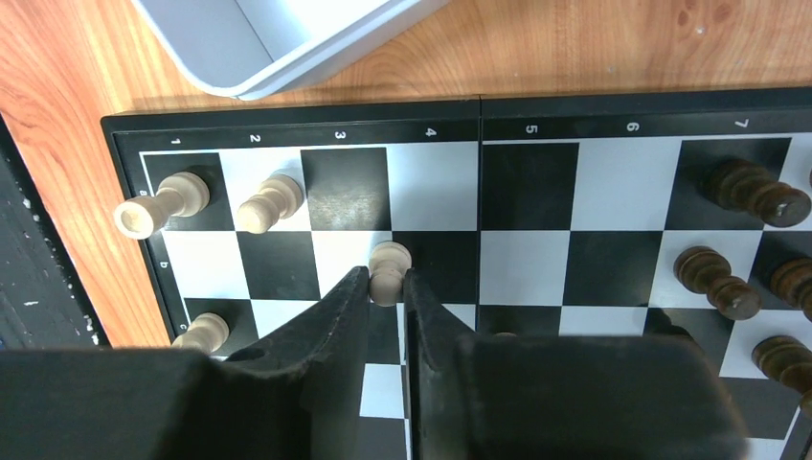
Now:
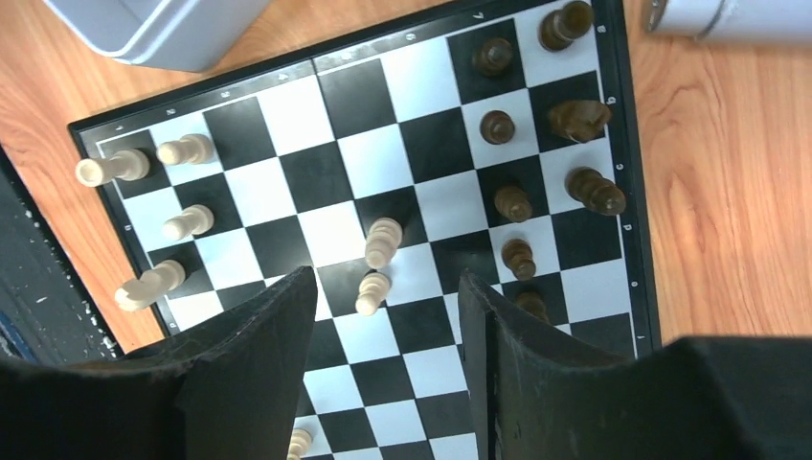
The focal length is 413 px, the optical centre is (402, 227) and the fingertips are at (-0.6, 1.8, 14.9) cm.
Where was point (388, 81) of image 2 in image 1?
[577, 176]
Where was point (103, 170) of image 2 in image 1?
[154, 217]
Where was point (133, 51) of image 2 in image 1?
[248, 91]
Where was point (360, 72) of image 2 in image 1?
[543, 154]
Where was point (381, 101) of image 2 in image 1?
[559, 197]
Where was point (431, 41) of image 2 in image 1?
[660, 140]
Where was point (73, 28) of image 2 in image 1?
[164, 44]
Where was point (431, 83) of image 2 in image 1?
[635, 193]
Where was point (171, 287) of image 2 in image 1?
[213, 350]
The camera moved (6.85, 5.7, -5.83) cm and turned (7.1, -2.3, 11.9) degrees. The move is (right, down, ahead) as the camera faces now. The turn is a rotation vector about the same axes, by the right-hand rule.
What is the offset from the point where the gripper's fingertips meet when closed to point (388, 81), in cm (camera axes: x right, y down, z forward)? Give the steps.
In image 1: (577, 176)
Lens distortion: small
Without the rotation = (577, 176) rotated by (-7.1, 2.3, -11.9) degrees = (585, 190)
Parallax in x = 585 − 388 = 197 px
Pixels from centre = 585 − 402 = 183 px
Depth = (focal length × move right − pixels from centre × move ahead) ÷ parallax = (413 × 6.85 − 183 × (-5.83)) ÷ 197 = (2829.05 − (-1066.89)) ÷ 197 = 3895.94 ÷ 197 = 19.8 cm
Right of the camera = (x − centre x) × depth ÷ focal length = (388 − 402) × 19.8 ÷ 413 = -0.7 cm
Down from the camera = (y − centre y) × depth ÷ focal length = (81 − 227) × 19.8 ÷ 413 = -7.0 cm
From the fingertips = (right, down, depth) − fingertips = (-0.7, -7.0, 19.8) − (-0.6, 1.8, 14.9) = (-0.1, -8.8, 4.9) cm
If I closed now, would that point be between the fingertips? no
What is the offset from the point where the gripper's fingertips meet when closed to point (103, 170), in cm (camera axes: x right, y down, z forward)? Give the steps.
In image 1: (154, 217)
Lens distortion: small
Without the rotation = (154, 217) rotated by (-7.1, 2.3, -11.9) degrees = (182, 317)
Parallax in y = 317 − 170 = 147 px
Pixels from centre = 317 − 227 = 90 px
Depth = (focal length × move down − pixels from centre × move ahead) ÷ parallax = (413 × 5.7 − 90 × (-5.83)) ÷ 147 = (2354.1 − (-524.7)) ÷ 147 = 2878.8 ÷ 147 = 19.6 cm
Right of the camera ≈ -14.4 cm
Down from the camera ≈ -2.8 cm
From the fingertips = (right, down, depth) − fingertips = (-14.4, -2.8, 19.6) − (-0.6, 1.8, 14.9) = (-13.8, -4.6, 4.7) cm
If I closed now, would that point be between the fingertips? no
